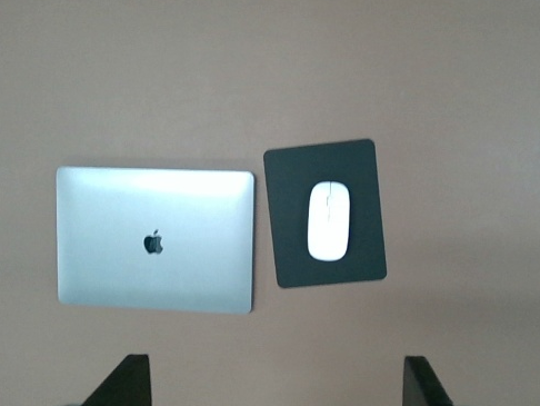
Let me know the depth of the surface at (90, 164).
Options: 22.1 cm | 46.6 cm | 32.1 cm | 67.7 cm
67.7 cm
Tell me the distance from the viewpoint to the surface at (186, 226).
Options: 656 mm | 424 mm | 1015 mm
656 mm
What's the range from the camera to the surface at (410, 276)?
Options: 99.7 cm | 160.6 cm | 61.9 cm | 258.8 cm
61.9 cm
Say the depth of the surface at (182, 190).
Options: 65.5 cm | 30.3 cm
65.5 cm
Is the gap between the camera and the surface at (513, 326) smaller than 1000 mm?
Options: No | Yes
Yes
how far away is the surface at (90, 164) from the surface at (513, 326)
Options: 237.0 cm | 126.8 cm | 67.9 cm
67.9 cm
